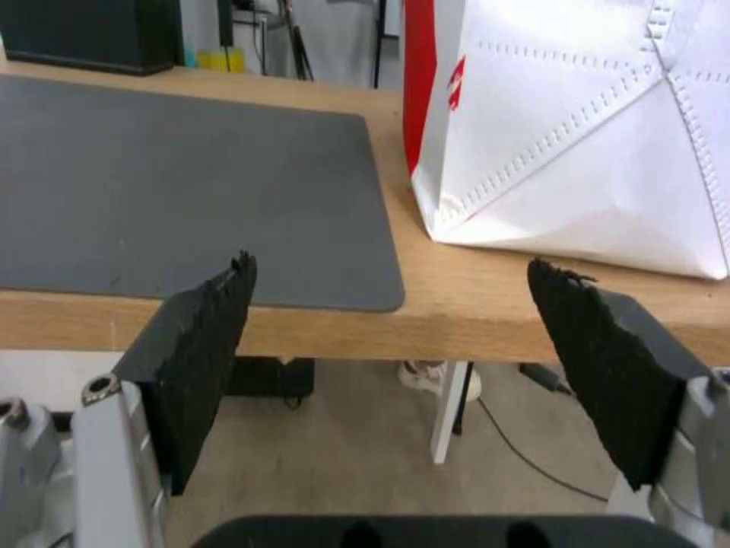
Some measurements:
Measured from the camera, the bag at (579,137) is 18.9 cm away.
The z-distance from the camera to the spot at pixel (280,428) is 105.2 cm.
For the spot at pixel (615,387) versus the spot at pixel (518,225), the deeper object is the spot at pixel (518,225).
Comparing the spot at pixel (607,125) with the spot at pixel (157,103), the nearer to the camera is the spot at pixel (607,125).
